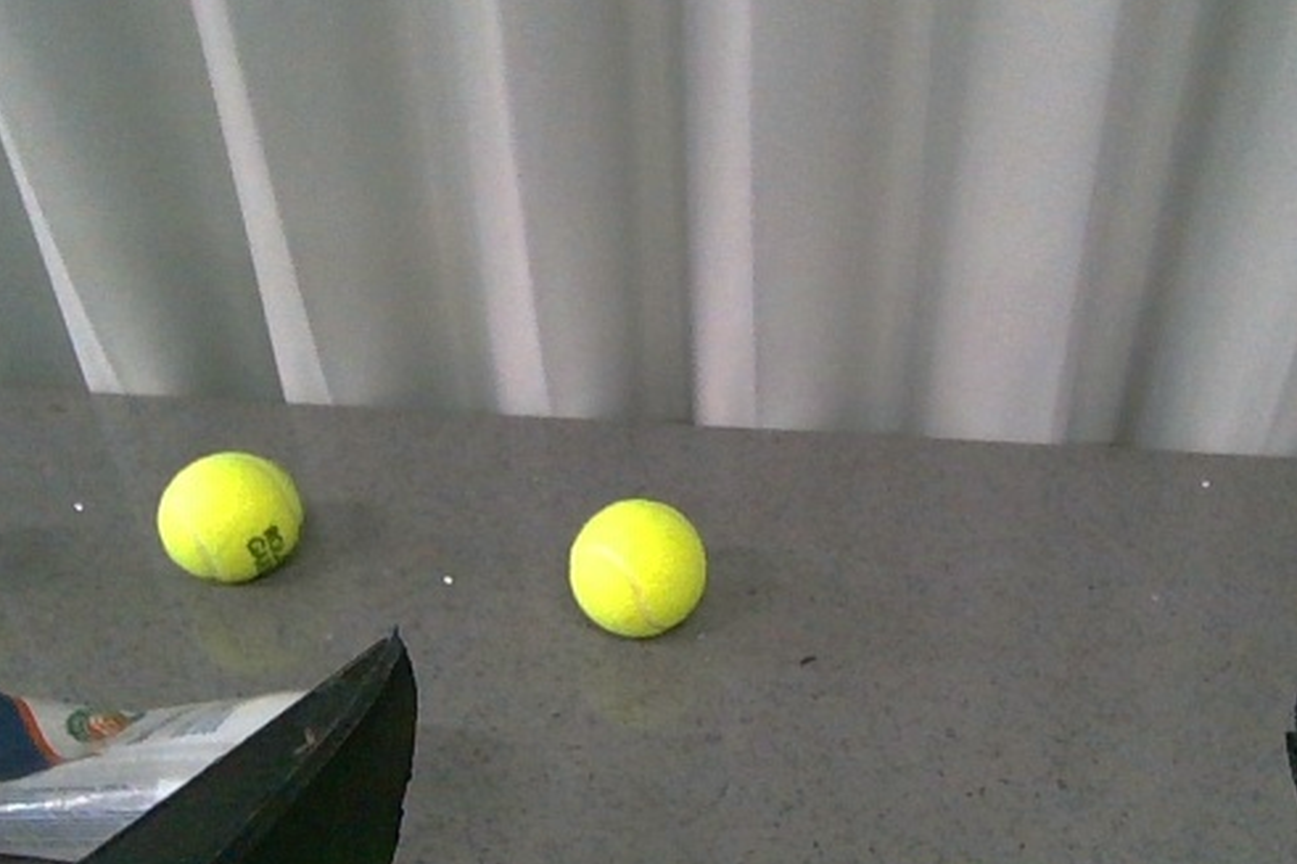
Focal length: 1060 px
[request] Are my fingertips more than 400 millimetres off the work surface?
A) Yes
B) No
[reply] B
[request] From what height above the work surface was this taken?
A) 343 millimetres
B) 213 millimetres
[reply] A
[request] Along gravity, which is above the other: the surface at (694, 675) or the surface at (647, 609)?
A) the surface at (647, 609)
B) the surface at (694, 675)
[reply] A
